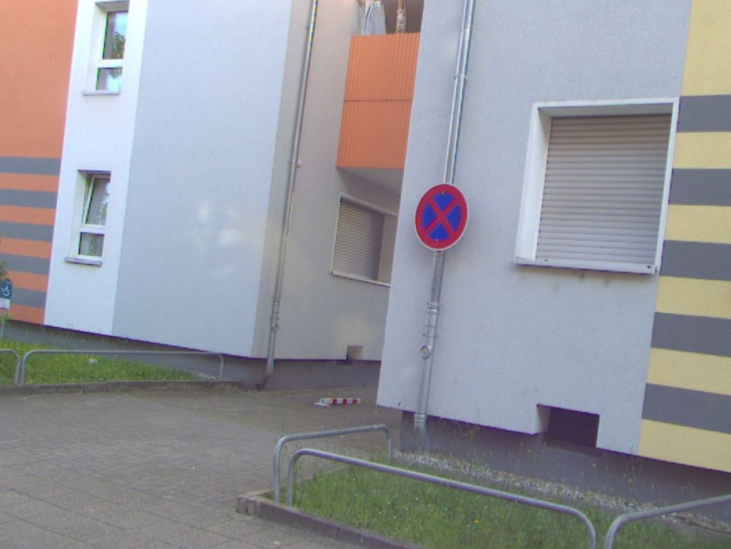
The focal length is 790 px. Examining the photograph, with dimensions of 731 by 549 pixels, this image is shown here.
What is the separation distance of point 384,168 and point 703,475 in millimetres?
8214

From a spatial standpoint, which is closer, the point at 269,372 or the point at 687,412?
the point at 687,412

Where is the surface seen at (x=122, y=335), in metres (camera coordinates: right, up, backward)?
(-3.98, -0.99, -13.46)

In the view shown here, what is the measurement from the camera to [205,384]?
11642 millimetres

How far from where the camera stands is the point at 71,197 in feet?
47.1

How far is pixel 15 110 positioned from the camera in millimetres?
15258

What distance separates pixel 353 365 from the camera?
1491cm

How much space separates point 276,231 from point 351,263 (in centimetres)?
272

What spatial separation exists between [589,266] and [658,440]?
62.5 inches

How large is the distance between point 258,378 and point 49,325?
4.30m

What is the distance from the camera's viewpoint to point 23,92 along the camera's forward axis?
1522 centimetres

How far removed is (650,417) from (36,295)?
38.6 feet

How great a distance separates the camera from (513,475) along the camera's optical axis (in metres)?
6.73

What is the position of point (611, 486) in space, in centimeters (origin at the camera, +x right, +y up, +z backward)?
(206, -169, -628)

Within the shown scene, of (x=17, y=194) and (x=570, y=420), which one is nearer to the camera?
(x=570, y=420)

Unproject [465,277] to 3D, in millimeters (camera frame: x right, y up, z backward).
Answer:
(924, -29, -7127)

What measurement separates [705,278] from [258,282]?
7509 mm

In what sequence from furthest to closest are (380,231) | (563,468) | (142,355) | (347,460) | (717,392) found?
(380,231) → (142,355) → (347,460) → (563,468) → (717,392)

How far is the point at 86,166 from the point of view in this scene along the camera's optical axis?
14219mm

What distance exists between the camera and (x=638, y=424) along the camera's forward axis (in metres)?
6.06

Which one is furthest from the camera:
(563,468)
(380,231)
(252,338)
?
(380,231)

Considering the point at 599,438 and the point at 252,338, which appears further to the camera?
the point at 252,338

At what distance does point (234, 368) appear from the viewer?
12.4 meters
